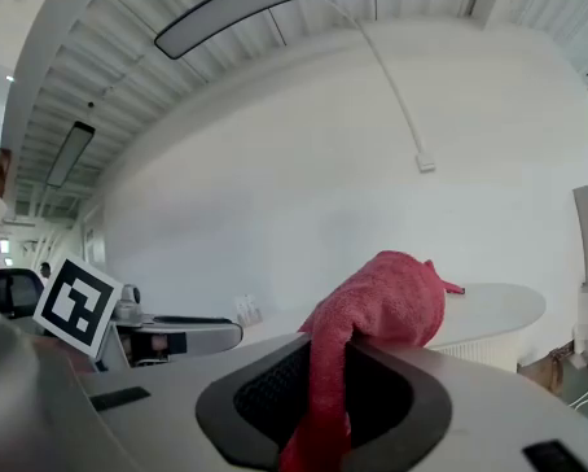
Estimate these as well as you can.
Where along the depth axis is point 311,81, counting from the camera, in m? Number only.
1.019
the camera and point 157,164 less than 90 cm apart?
No
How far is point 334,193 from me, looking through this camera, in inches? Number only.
37.2
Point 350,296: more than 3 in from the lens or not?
Yes
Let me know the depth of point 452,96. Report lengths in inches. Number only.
27.9
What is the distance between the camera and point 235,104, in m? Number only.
1.223
